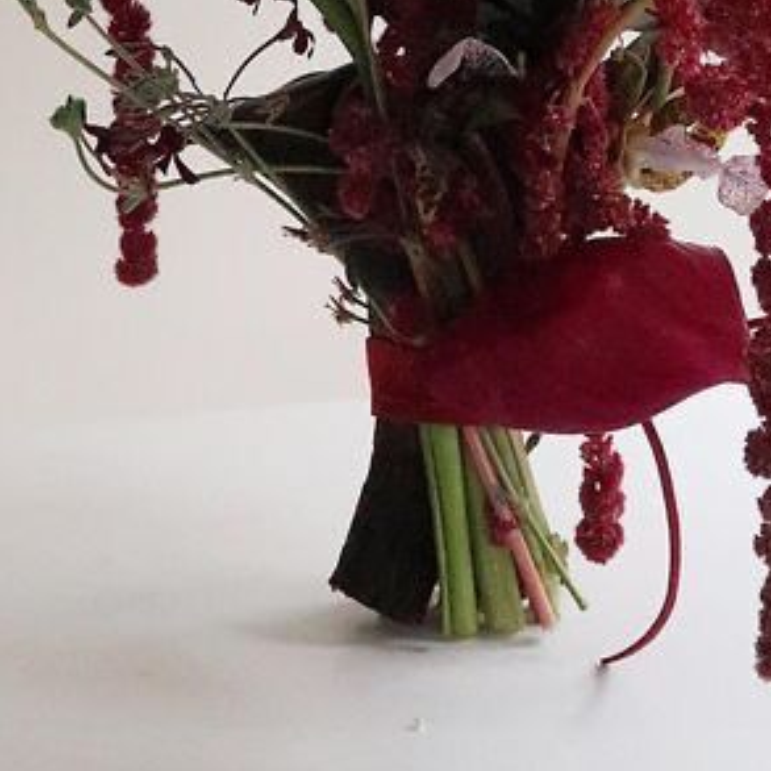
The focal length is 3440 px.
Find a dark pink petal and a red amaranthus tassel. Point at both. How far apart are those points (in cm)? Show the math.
Dark pink petal: pixel (574, 343), depth: about 119.3 cm
Red amaranthus tassel: pixel (127, 74), depth: about 131.9 cm
Offset across the image: about 19.1 cm
Depth offset = 131.9 - 119.3 = 12.6 cm
Total distance = sqrt(offset across the image^2 + depth offset^2) = sqrt(19.1^2 + 12.6^2) = 22.9 cm
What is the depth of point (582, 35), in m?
1.187
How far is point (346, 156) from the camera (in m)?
1.211
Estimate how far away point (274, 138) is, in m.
1.263
